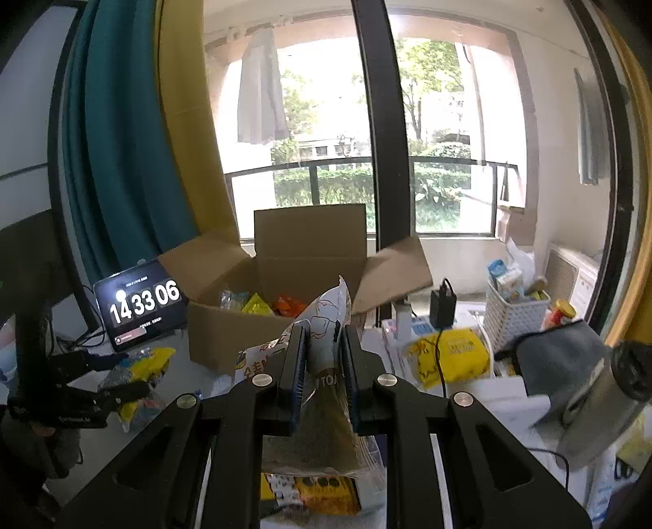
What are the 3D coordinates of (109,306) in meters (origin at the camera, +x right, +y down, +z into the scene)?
(-0.500, 0.094, 0.426)

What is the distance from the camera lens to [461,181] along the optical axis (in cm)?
173.1

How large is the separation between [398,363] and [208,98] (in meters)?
0.616

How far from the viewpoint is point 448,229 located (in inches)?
74.58

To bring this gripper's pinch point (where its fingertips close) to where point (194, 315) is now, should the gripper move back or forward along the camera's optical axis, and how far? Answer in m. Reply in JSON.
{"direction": "forward", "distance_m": 0.242}

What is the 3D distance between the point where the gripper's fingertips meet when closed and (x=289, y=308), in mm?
336

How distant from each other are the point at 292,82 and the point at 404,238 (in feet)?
5.781

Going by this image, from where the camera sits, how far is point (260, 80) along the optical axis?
3.314ft

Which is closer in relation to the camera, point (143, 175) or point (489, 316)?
point (489, 316)

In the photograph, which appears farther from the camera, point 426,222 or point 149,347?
point 426,222

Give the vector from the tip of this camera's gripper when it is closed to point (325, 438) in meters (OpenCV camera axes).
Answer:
(0.000, 0.035, -0.042)

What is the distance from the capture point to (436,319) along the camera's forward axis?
41.5 cm

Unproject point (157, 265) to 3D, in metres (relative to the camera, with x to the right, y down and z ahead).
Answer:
(-0.396, -0.002, 0.512)

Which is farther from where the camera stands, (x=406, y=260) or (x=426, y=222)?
(x=426, y=222)

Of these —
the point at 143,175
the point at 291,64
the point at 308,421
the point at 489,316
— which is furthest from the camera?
the point at 291,64

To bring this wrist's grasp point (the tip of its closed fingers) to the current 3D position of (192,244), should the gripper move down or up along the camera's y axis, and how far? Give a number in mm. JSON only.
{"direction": "up", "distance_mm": 83}

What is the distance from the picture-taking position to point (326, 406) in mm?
94

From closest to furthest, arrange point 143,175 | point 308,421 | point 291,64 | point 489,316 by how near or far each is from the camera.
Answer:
point 308,421 < point 489,316 < point 143,175 < point 291,64

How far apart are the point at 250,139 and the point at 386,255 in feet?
3.783

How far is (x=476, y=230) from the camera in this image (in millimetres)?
1840

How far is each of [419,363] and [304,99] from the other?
1.939 metres

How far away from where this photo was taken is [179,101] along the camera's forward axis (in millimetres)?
371

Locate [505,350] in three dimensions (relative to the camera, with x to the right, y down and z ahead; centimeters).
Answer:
(29.7, 13.7, 31.2)

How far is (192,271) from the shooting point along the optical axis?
1.423 ft

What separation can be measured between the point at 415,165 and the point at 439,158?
0.708 feet

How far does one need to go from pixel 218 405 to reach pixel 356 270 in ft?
1.567

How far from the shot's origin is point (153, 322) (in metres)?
0.477
